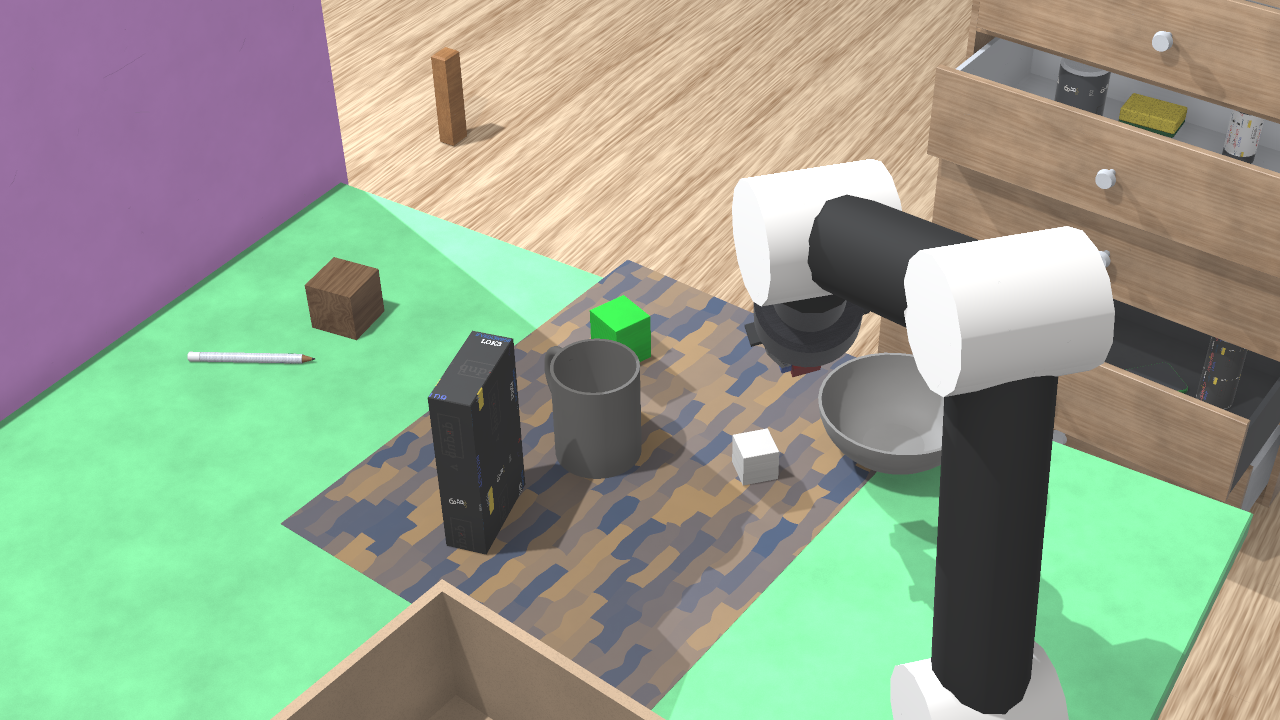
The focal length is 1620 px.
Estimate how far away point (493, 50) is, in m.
3.721
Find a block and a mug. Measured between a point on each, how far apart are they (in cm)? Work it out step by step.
Block: at (623, 325), depth ≈ 155.6 cm
Mug: at (595, 419), depth ≈ 141.9 cm
Gap in the image plane ≈ 8.8 cm
Depth gap = 155.6 - 141.9 = 13.7 cm
Distance = sqrt(gap in the image plane^2 + depth gap^2) = sqrt(8.8^2 + 13.7^2) = 16.3 cm
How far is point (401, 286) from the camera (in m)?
1.699
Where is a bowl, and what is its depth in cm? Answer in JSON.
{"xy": [883, 414], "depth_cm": 151.7}
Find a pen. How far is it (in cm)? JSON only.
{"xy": [248, 357], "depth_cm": 159.7}
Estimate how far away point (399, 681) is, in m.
1.196
